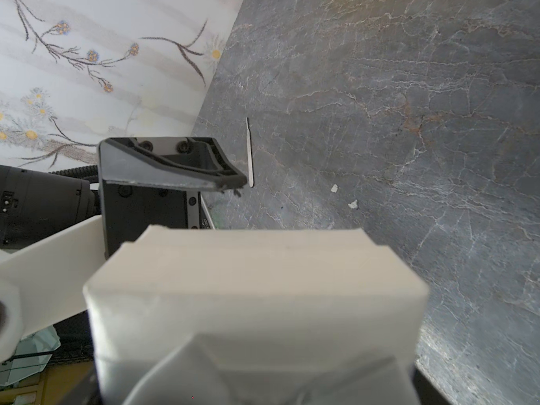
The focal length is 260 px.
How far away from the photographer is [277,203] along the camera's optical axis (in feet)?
1.207

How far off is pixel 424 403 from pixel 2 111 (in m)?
0.739

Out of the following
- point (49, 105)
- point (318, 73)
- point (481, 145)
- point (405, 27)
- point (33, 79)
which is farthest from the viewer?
point (49, 105)

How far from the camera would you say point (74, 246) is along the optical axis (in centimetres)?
13.9

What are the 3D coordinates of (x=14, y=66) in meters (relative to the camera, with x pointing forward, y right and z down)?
(0.456, -0.488, -0.241)

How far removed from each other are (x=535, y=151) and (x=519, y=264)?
0.069 metres

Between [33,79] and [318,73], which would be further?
[33,79]

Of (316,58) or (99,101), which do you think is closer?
(316,58)

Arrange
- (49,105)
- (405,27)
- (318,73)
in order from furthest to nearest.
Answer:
(49,105), (318,73), (405,27)

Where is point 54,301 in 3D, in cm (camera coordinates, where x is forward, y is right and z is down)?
(13.3, -11.2, 4.7)

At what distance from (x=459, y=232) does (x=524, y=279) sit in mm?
42

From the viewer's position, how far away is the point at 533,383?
17.7 centimetres

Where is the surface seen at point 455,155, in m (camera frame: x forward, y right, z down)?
(0.218, 0.143, -0.034)

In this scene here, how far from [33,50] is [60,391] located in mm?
3177

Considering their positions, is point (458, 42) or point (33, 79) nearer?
point (458, 42)

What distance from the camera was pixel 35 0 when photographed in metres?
0.422

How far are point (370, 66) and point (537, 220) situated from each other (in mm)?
188

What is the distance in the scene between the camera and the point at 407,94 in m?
0.252

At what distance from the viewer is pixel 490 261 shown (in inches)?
7.75

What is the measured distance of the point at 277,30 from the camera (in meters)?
0.424

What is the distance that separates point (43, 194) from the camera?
0.176 m

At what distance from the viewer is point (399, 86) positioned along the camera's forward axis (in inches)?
10.18

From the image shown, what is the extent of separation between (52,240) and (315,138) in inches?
10.89
